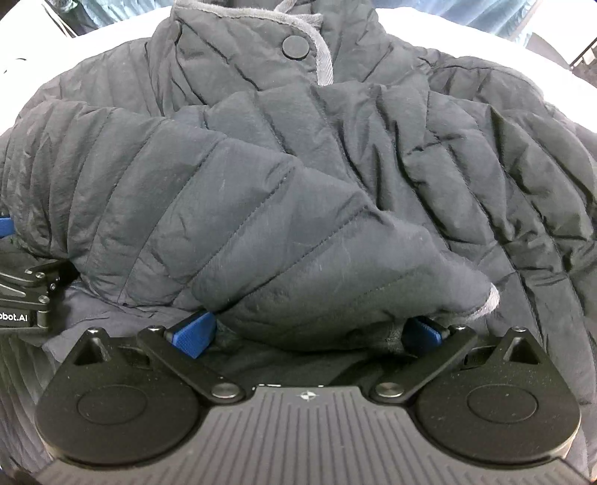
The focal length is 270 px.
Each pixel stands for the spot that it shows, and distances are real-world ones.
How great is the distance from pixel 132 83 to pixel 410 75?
0.585 feet

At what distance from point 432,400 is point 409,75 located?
158mm

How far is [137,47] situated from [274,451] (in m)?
0.252

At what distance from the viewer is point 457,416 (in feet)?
0.140

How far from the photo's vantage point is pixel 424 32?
18.4 centimetres

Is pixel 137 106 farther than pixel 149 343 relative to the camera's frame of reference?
Yes

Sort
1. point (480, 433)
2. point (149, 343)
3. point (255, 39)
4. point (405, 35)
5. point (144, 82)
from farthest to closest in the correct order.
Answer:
point (405, 35) > point (144, 82) > point (255, 39) > point (149, 343) > point (480, 433)

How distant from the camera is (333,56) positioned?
0.126 m

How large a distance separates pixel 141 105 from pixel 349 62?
12.8 cm

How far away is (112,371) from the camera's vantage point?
0.053 meters

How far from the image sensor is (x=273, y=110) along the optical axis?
0.115 metres

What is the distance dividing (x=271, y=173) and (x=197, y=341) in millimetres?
71

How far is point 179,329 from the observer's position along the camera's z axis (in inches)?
3.57

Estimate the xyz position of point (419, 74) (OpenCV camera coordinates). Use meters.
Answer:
(0.067, -0.099, 0.131)

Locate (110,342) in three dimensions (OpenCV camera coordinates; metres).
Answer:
(-0.062, 0.031, 0.069)

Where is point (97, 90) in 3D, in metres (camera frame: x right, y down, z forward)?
(-0.151, -0.112, 0.138)

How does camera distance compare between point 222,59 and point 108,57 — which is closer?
point 222,59

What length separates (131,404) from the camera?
0.144ft

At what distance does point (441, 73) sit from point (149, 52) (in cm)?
20.0

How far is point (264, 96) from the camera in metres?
0.115

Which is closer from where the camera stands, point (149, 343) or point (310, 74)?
point (149, 343)

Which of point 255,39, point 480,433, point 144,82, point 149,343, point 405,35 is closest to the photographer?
point 480,433

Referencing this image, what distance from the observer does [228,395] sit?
5.5 centimetres
